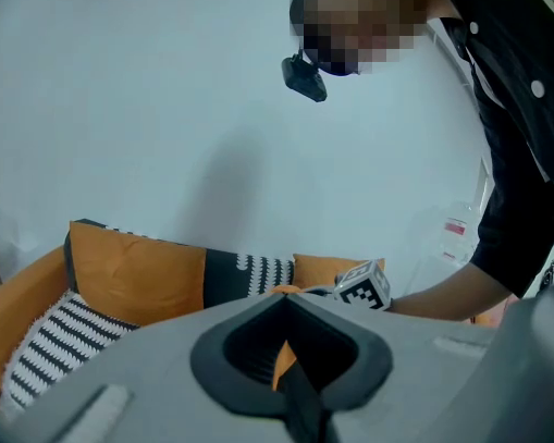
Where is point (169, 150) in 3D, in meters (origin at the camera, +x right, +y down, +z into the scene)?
(-0.399, -0.255, 0.514)

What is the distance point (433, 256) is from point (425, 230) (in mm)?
221

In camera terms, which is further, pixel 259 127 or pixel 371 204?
pixel 371 204

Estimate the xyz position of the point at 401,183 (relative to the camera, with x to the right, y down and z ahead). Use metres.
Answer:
(0.757, -0.226, 0.837)

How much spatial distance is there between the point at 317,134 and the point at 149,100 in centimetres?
68.1

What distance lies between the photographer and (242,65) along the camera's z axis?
1.545 feet

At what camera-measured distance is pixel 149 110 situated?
443 mm

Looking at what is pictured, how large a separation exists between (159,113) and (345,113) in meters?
0.775

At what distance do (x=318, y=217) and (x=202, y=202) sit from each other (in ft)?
1.659

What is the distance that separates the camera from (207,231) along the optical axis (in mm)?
645

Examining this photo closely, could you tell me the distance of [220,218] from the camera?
25.34 inches

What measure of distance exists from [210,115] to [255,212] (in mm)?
415

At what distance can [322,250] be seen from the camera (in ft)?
2.660

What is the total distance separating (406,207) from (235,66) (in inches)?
47.99

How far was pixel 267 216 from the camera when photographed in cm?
69.0

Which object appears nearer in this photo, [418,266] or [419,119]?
[419,119]

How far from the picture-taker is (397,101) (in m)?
0.666

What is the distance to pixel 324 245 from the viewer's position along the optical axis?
80.5cm

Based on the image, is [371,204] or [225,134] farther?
[371,204]

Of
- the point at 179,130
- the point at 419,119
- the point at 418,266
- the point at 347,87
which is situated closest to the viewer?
the point at 179,130

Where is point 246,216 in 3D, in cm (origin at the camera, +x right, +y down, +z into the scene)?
(-12.5, -2.2, 66.9)

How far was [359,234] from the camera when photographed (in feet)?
2.800

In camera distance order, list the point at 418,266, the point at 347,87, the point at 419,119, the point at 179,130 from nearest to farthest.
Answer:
1. the point at 179,130
2. the point at 347,87
3. the point at 419,119
4. the point at 418,266
